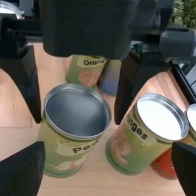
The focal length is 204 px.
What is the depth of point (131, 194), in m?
0.274
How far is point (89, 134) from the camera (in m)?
0.191
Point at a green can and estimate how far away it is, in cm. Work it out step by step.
Location: (74, 131)
Edges: (40, 126), (101, 136)
Apparent size = √((101 - 40)² + (136 - 126)²) = 62 px
True size ≈ 6.0 cm
Depth = focal length × true size / apparent size = 204 × 6.0 / 62 = 19.7 cm
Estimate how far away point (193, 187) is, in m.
0.088
